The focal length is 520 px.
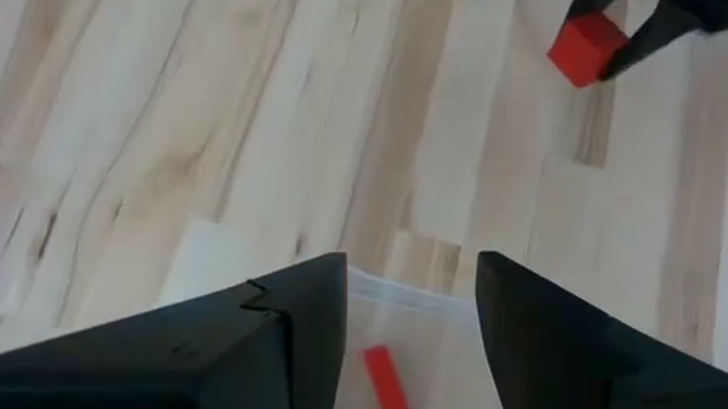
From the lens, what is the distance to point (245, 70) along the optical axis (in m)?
0.353

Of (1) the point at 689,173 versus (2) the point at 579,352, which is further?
(1) the point at 689,173

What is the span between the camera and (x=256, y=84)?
351mm

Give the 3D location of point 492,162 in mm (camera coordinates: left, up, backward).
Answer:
(-88, 29, -352)

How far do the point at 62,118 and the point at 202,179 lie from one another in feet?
0.335

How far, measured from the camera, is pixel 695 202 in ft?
1.174

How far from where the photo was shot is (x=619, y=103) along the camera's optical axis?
37.0 centimetres

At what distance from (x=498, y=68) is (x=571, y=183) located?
9.6 cm

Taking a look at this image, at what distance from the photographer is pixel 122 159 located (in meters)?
0.333

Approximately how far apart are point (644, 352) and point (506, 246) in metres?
0.283

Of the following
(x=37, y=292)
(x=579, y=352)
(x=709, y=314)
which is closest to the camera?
(x=579, y=352)

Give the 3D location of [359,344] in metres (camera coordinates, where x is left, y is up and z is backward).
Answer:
(0.003, -0.086, -0.319)

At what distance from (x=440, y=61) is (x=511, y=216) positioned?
12.1 centimetres

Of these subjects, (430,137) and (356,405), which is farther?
(430,137)

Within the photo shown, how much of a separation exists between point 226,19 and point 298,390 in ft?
1.132

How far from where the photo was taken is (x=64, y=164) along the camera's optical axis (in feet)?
1.080

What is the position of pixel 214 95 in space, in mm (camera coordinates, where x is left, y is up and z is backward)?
(101, 74, -347)

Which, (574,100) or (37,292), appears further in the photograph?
(574,100)

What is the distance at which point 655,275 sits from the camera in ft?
1.128

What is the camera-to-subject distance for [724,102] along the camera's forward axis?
1.236 ft

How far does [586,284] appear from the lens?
1.111ft

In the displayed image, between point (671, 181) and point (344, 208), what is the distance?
231 mm

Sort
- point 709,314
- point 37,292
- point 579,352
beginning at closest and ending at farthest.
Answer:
1. point 579,352
2. point 37,292
3. point 709,314
